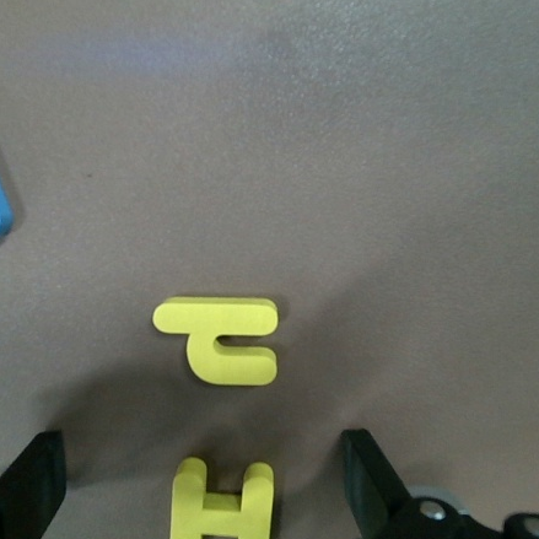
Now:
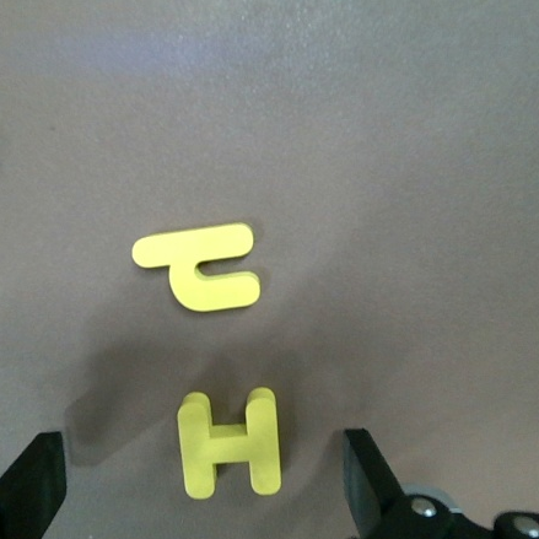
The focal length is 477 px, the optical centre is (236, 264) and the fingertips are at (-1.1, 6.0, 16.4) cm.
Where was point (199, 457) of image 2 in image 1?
[188, 527]
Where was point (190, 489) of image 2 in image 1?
out of view
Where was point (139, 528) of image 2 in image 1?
out of view
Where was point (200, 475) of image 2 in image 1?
out of view
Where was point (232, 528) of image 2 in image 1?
out of view
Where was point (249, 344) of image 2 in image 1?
[256, 417]
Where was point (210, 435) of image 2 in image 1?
[202, 508]
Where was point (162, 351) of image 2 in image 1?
[166, 412]
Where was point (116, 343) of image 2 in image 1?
[121, 398]
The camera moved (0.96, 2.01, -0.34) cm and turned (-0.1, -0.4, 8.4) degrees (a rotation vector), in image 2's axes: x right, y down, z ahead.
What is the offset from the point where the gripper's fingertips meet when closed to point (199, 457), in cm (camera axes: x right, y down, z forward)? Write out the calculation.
In image 1: (188, 527)
Lens distortion: small
Corrected for the turn = (188, 527) rotated by (0.1, 0.4, -8.4) degrees = (230, 530)
Shift in y = 530 - 457 = 73 px
Pixels from centre = 530 - 264 = 266 px
Depth = (focal length · move down - pixels from centre · move ahead) / shift = (477 · 2.01 - 266 · (-0.34)) / 73 = (958.77 - (-90.44)) / 73 = 1049.21 / 73 = 14.4 cm
Right of the camera = (x - centre x) · depth / focal length = (199 - 236) · 14.4 / 477 = -1.1 cm
Down from the camera = (y - centre y) · depth / focal length = (457 - 264) · 14.4 / 477 = 5.8 cm
Offset = (right, down, depth) - fingertips = (-1.1, 5.8, 14.4) - (-1.1, 6.0, 16.4) = (0.0, -0.2, -2.0) cm
Would closing now pinch that exact spot? yes
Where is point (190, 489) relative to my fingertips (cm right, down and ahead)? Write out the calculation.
In image 1: out of view, so can't triangulate
Estimated depth ≈ 14.6 cm
Right of the camera = (x - centre x) · depth / focal length = (190 - 236) · 14.6 / 477 = -1.4 cm
Down from the camera = (y - centre y) · depth / focal length = (489 - 264) · 14.6 / 477 = 6.9 cm
Offset = (right, down, depth) - fingertips = (-1.4, 6.9, 14.6) - (-1.1, 6.0, 16.4) = (-0.3, 0.9, -1.8) cm
Would closing now pinch that exact spot? yes
